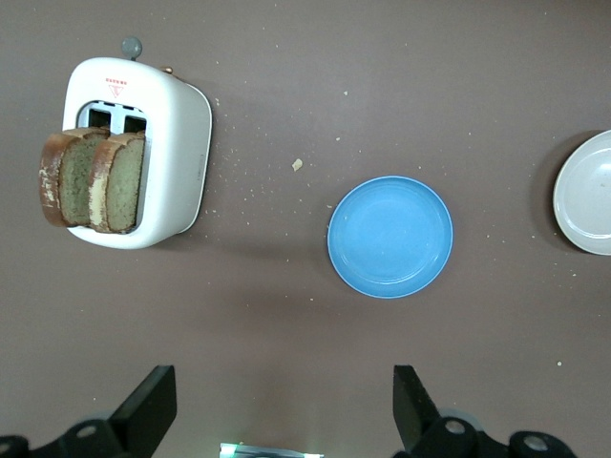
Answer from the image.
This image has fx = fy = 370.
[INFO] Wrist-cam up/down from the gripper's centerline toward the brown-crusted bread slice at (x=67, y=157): up
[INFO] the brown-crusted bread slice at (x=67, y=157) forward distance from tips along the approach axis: 21 centimeters
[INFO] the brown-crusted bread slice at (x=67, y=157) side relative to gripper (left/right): left
